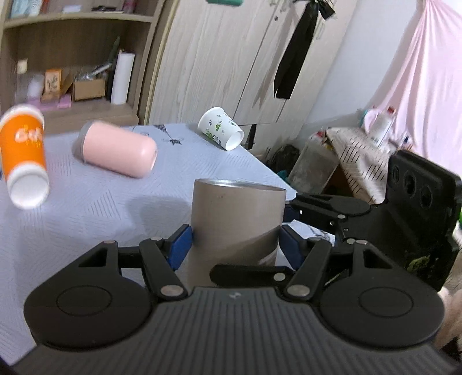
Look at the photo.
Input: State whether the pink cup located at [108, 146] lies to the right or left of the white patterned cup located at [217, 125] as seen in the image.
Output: Left
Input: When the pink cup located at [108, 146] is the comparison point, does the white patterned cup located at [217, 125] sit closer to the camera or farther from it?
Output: Farther
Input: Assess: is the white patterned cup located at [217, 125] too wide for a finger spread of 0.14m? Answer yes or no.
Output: No
